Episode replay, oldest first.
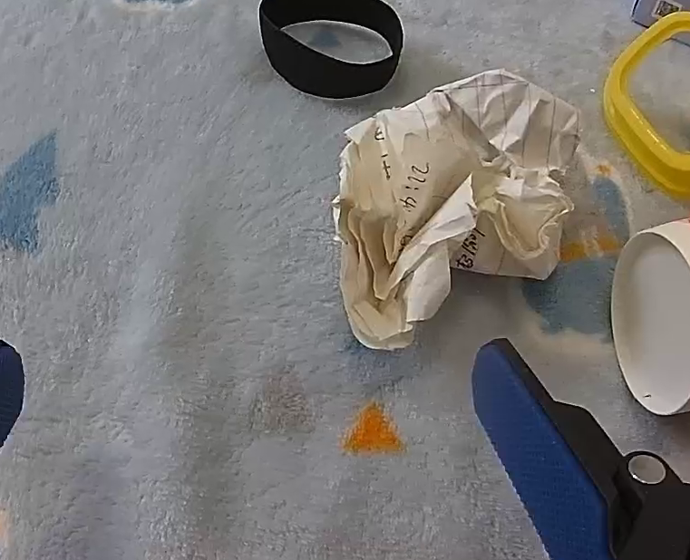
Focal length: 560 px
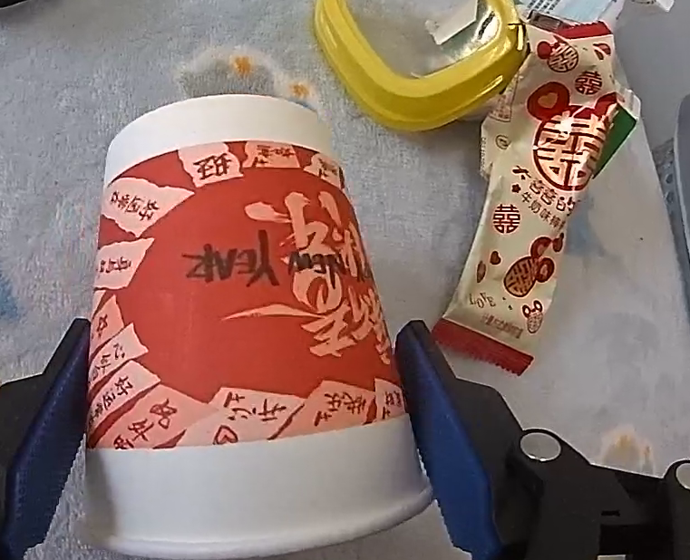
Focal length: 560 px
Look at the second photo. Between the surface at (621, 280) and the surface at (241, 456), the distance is 216 mm.
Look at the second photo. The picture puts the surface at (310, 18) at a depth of 192 mm.
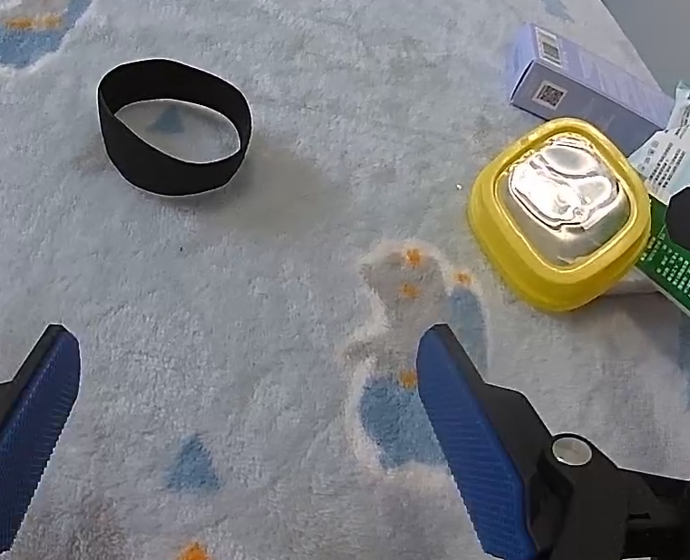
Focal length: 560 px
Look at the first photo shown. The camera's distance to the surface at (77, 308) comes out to 156 mm.
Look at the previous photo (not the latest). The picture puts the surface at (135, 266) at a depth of 93 mm.
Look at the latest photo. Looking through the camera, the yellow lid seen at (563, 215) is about 200 mm away.
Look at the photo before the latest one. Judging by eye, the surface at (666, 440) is 232 mm from the camera.
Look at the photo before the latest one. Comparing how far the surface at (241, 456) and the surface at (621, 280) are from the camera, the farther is the surface at (621, 280).
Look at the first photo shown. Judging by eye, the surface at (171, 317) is 158 mm from the camera.
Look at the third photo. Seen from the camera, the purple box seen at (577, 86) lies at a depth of 264 mm.
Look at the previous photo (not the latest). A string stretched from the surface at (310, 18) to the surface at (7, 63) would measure 111 mm.
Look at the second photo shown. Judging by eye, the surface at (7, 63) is 135 mm from the camera.
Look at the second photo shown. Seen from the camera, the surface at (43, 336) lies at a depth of 126 mm.
